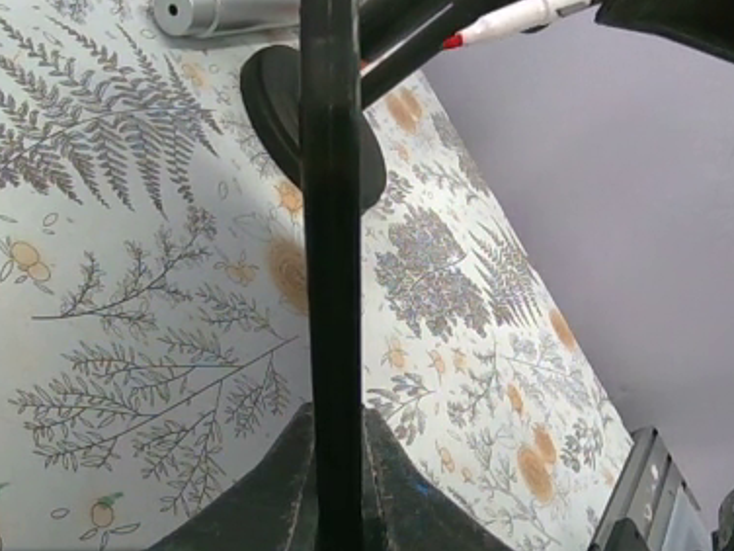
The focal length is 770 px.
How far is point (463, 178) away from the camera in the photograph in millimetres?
679

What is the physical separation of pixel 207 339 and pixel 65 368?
0.072 meters

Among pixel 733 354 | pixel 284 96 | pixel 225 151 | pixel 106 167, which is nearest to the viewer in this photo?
pixel 106 167

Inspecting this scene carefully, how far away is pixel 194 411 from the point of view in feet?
0.941

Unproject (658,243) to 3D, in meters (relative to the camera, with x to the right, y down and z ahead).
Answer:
(0.270, -0.029, 0.717)

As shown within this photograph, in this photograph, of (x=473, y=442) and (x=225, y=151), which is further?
(x=473, y=442)

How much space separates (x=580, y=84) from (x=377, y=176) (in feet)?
1.053

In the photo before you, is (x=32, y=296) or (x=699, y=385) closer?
(x=32, y=296)

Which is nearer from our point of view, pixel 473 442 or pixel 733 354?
pixel 473 442

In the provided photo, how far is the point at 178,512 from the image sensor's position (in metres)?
0.257

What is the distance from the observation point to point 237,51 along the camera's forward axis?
0.460 m

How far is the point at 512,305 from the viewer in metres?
0.622

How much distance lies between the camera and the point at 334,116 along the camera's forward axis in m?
0.074

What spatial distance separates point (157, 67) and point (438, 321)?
23.0 centimetres

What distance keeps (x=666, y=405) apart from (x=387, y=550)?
730mm

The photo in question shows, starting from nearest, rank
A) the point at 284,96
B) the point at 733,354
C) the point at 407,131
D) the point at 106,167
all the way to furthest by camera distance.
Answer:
1. the point at 106,167
2. the point at 284,96
3. the point at 407,131
4. the point at 733,354

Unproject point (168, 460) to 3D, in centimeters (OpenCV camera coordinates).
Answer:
(-7.0, 6.5, 26.5)

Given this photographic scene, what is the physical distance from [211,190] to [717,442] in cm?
58.2

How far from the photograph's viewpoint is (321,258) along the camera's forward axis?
0.079 m

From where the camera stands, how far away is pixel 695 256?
0.705m

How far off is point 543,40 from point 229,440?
0.568 metres

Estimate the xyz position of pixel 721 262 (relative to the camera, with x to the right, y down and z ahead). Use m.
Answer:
(0.320, -0.011, 0.698)

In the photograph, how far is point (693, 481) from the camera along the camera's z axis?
74.6 cm
